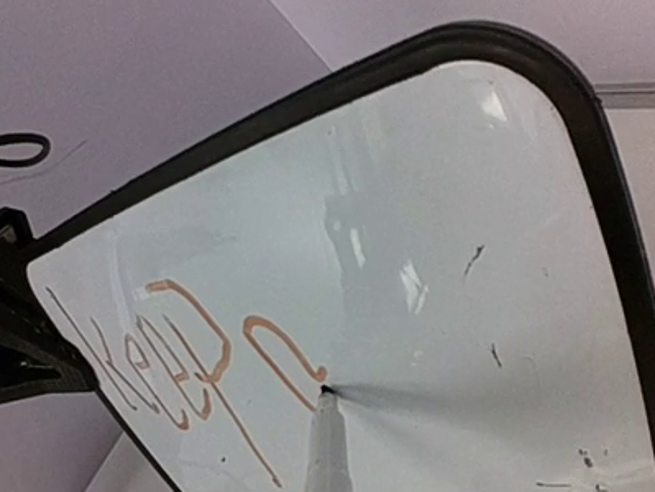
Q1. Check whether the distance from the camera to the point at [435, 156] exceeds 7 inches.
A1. nope

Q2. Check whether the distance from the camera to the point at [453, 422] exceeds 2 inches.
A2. yep

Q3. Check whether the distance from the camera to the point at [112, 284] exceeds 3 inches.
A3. yep

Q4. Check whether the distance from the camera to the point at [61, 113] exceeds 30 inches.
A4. nope

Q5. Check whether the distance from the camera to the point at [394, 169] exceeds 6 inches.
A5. nope

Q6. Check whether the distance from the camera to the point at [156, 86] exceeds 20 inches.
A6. yep

